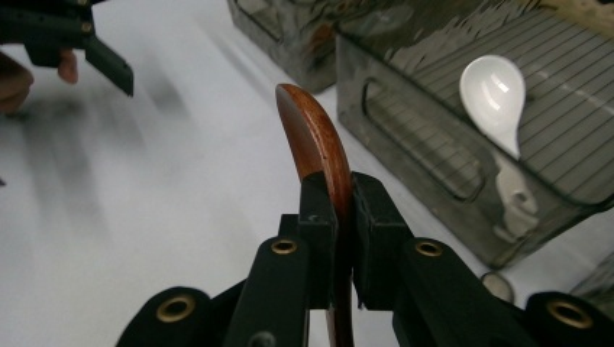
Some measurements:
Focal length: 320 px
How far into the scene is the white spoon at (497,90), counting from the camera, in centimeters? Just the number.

22.3

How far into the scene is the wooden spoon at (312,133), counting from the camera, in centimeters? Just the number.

9.7

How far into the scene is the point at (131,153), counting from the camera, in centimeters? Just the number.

24.5

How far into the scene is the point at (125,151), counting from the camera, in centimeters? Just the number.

24.7

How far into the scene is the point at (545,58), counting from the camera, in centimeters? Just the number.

26.2

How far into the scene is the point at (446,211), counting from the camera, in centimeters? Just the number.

17.6

